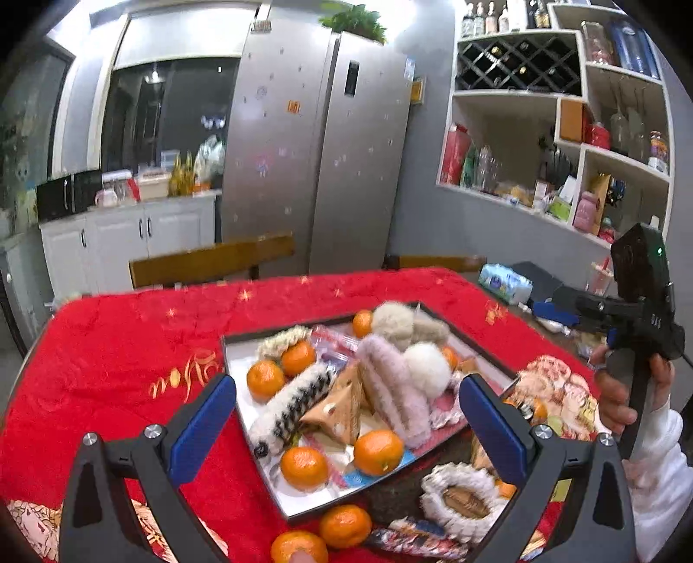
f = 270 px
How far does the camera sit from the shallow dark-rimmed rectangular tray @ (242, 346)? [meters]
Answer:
Approximately 0.294 m.
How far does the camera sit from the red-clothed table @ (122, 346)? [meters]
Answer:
Approximately 0.263 m.
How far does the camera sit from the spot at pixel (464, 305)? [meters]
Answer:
Approximately 0.530 m.
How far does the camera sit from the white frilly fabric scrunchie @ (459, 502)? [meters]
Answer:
Approximately 0.139 m.
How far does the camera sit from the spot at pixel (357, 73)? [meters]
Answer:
Approximately 0.944 m.
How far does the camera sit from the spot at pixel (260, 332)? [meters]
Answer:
Approximately 0.302 m.
